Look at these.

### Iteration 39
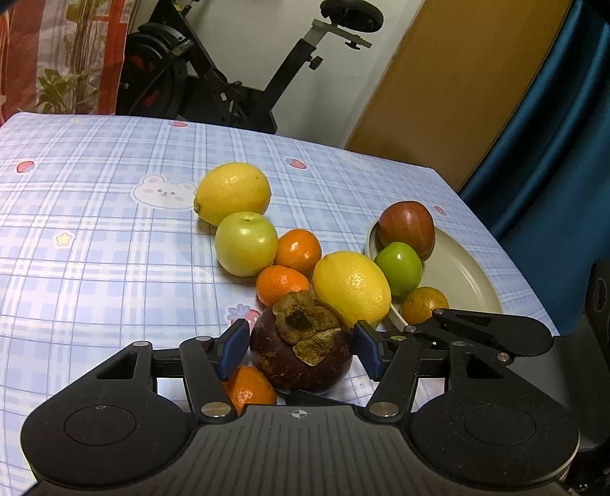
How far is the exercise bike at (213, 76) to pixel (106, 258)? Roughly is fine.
73 cm
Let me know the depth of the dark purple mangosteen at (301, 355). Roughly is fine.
13 cm
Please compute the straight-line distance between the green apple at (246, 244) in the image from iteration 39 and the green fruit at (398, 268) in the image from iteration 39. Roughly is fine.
13 cm
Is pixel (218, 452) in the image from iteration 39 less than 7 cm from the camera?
yes

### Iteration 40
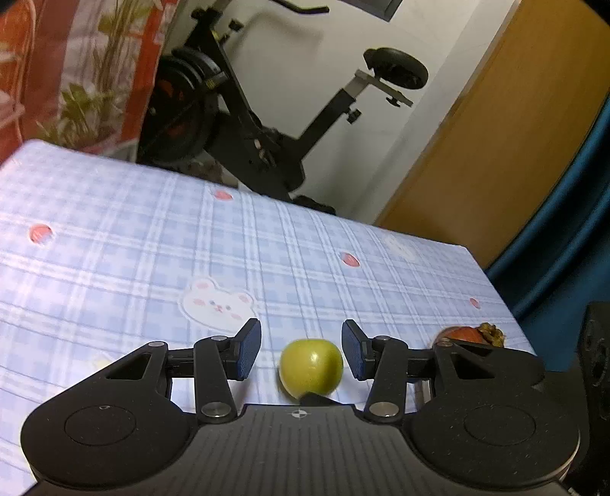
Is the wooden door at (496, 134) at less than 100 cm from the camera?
yes
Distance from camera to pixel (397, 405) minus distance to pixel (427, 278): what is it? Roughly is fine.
-35 cm
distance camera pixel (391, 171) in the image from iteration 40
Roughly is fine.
107 cm
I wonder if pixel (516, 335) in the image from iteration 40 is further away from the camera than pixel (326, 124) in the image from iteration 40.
no
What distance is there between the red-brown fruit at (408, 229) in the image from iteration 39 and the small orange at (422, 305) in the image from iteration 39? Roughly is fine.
8 cm
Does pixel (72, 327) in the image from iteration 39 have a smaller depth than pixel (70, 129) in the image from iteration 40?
yes
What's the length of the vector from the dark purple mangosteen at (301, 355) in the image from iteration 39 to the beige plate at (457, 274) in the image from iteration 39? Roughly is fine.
27 cm
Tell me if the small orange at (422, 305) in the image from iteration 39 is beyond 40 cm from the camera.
no
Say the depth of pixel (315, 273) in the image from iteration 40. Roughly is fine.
31 cm
